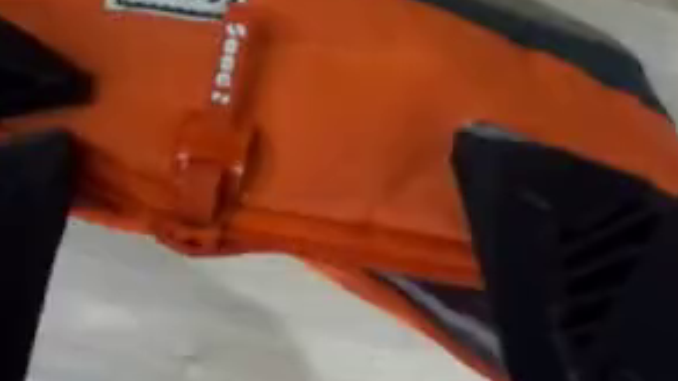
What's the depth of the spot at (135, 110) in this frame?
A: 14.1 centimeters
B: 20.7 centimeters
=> B
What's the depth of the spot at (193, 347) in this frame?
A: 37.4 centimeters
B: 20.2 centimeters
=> A
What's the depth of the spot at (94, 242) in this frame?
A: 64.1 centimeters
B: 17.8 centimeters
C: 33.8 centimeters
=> C
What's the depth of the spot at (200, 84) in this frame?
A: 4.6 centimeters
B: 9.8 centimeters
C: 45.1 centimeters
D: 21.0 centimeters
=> D
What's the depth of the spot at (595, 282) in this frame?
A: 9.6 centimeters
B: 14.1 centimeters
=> B
